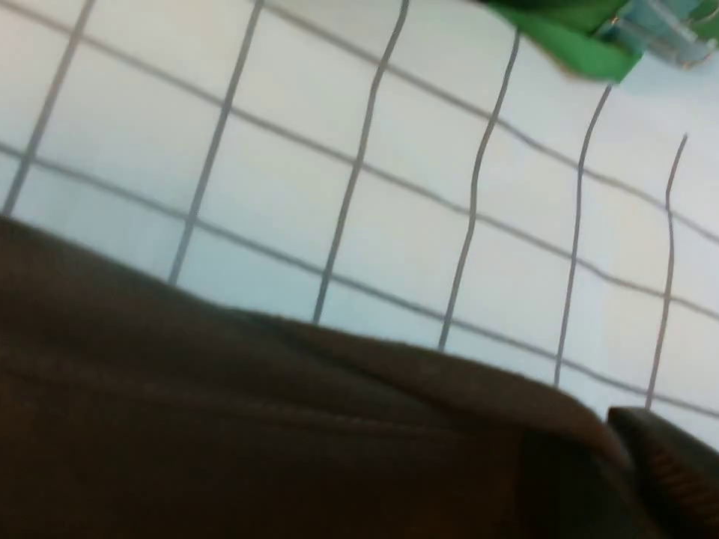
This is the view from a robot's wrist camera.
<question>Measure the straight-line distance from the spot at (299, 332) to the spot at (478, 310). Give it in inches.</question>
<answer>2.7 inches</answer>
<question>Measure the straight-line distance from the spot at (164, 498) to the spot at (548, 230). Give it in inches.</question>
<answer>6.4 inches</answer>
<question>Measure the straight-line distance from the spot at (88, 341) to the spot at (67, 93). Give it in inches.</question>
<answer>2.8 inches</answer>
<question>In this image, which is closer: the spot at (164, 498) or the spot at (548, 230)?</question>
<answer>the spot at (164, 498)</answer>
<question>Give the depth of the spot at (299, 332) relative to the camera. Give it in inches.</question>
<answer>8.0 inches</answer>
